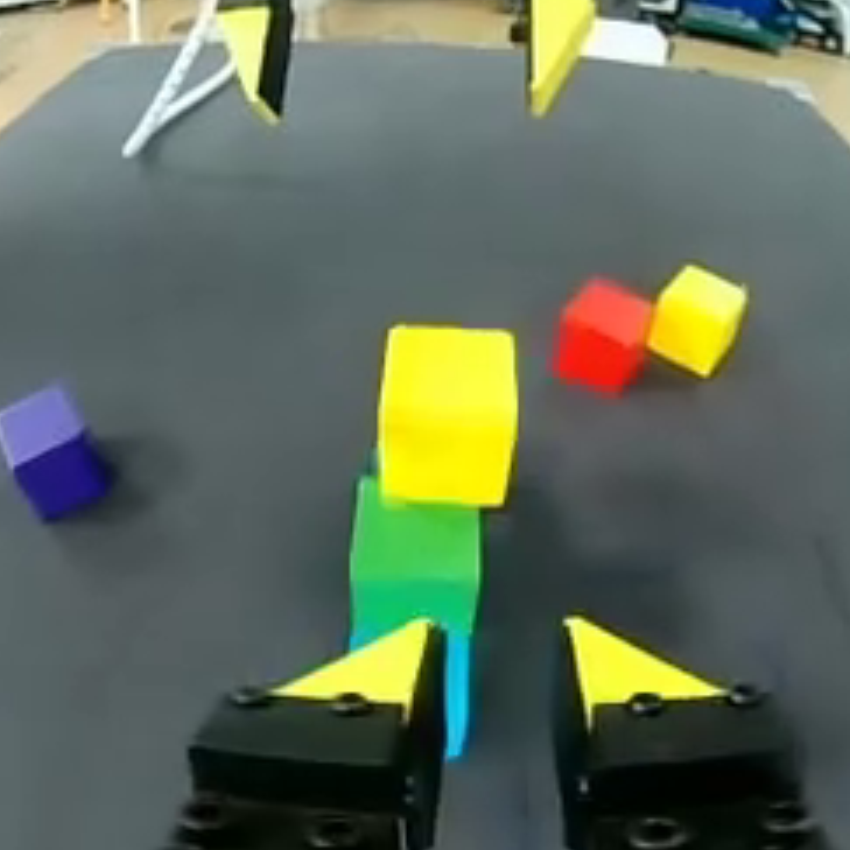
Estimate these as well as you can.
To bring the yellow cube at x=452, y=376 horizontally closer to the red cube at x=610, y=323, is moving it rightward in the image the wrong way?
no
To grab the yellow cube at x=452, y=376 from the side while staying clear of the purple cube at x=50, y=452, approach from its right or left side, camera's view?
right
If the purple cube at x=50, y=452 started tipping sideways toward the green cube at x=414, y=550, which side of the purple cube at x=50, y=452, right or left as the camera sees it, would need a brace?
right
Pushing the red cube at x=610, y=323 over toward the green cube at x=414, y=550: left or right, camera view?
left
